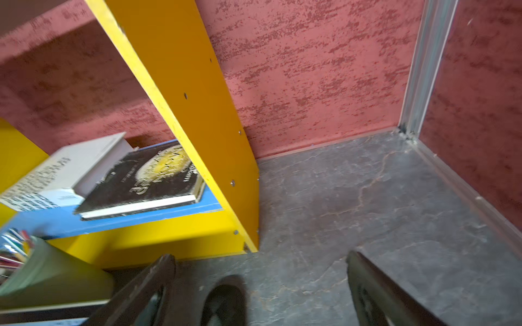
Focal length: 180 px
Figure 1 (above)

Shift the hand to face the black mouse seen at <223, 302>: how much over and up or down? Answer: 5.0 centimetres to the left and 19.7 centimetres down
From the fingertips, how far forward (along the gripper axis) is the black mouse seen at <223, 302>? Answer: 8.4 centimetres
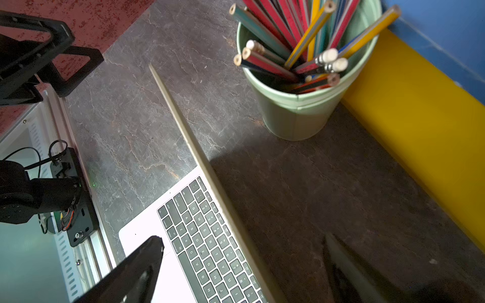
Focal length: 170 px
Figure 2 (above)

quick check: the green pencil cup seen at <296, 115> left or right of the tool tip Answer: Right
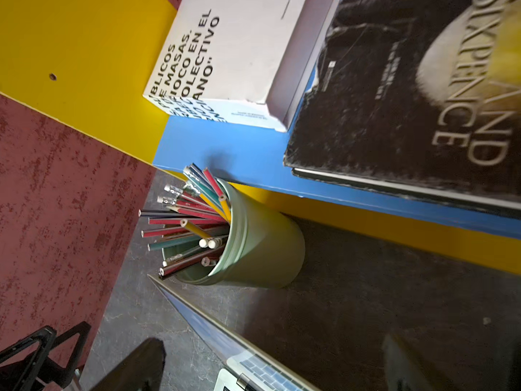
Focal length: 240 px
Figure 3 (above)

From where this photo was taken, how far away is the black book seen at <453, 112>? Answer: 13.9 centimetres
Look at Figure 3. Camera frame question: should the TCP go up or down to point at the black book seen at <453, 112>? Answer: Up
